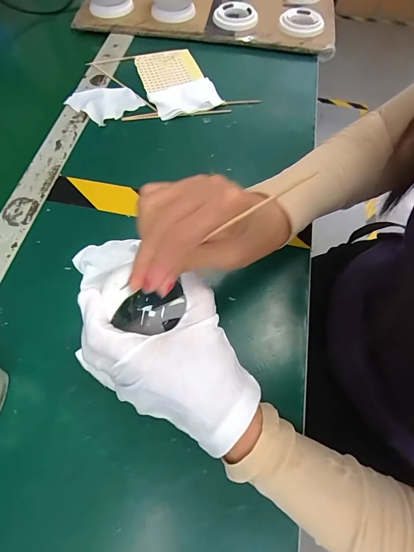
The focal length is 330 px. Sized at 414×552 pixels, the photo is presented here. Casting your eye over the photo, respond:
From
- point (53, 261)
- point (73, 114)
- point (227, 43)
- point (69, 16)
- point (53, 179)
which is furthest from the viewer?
point (69, 16)

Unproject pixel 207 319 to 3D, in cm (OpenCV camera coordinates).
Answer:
(0.0, 3.1, 23.6)

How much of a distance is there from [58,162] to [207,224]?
0.288 metres

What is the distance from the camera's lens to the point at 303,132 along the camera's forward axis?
0.746 m

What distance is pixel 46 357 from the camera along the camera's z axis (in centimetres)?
28.4

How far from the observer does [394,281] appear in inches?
14.79

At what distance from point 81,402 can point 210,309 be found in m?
0.136

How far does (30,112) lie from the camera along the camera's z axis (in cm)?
114.0

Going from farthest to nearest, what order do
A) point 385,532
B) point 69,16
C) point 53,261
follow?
1. point 69,16
2. point 53,261
3. point 385,532

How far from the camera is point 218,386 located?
0.215m

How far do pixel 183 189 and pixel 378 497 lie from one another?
23.2cm

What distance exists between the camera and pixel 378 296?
0.388 metres

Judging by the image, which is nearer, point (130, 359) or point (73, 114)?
point (130, 359)

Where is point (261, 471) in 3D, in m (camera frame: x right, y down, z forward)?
(0.033, 0.121, 0.209)

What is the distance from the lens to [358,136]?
0.304 m

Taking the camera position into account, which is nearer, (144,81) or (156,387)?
(156,387)

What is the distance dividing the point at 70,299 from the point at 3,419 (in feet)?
0.359

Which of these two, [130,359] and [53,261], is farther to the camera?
[53,261]

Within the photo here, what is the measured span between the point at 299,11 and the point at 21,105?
3.252 feet

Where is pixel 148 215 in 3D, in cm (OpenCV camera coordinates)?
(-3.8, -3.9, 20.9)

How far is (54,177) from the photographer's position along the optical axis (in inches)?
14.88

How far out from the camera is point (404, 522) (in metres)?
0.217

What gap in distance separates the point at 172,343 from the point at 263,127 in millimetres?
615
